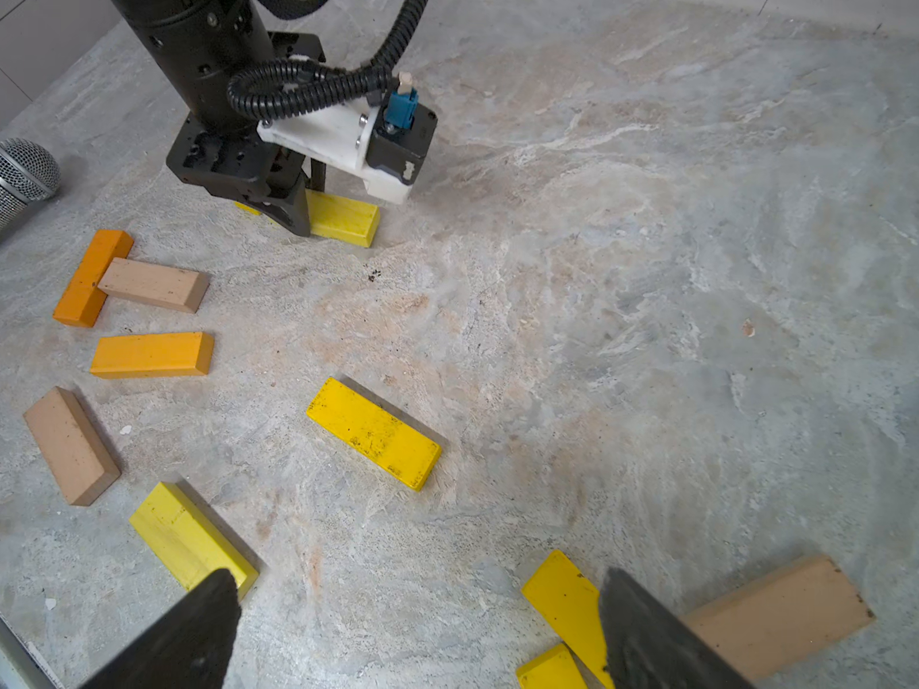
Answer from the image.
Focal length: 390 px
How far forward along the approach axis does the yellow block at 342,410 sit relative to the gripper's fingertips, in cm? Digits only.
15.9
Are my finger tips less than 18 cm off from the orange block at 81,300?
No.
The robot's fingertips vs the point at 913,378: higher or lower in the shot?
Lower.
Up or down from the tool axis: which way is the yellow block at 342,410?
down
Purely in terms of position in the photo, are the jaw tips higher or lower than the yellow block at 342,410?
Lower.
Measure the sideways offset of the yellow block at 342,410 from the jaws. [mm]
49 left
